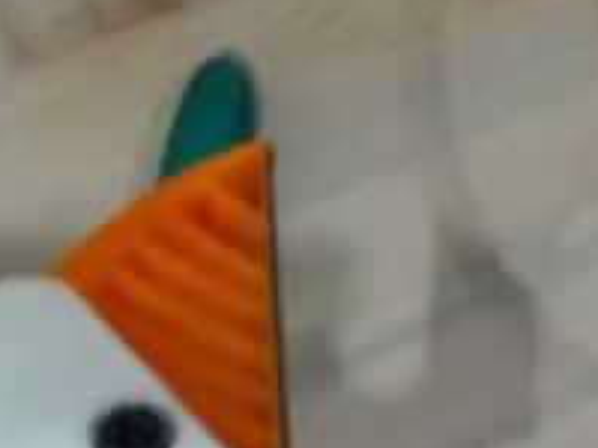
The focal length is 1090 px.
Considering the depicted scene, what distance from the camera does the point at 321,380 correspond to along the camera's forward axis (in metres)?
0.425

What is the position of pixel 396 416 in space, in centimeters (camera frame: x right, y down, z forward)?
(3.8, 7.5, 42.7)

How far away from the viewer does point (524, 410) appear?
17.19 inches

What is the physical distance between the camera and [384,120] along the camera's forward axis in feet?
1.469

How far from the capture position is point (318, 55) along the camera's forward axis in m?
0.448

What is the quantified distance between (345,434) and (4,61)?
198 millimetres

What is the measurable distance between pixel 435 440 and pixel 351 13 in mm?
178

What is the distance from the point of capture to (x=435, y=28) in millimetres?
460

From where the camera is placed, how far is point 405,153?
0.447m

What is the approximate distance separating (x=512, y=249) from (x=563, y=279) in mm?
24

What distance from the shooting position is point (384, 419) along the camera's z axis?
426 mm

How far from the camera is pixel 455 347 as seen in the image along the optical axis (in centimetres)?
43.6

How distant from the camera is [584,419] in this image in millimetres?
441

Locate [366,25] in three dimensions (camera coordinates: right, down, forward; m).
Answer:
(0.028, -0.083, 0.455)

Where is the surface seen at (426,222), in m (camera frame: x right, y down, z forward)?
(0.051, -0.001, 0.443)
